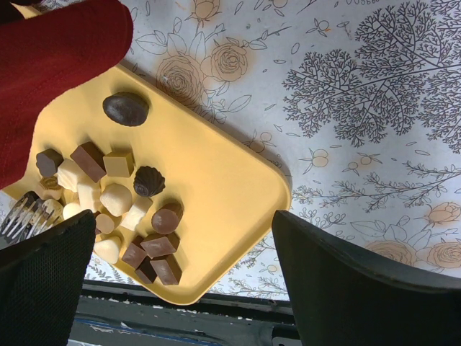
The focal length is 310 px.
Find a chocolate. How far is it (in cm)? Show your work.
Location: (125, 106)
Edge pixels: (103, 103), (147, 114)
Apparent size = √((147 − 103)² + (114 − 103)²) = 45 px
True size ≈ 3.6 cm
Distance = focal length × true size ÷ apparent size = 310 × 3.6 ÷ 45 = 24.8 cm
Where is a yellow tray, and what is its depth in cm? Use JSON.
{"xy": [229, 187], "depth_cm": 26.7}
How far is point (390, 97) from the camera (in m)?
0.195
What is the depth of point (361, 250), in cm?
9.3
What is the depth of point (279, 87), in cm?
21.5
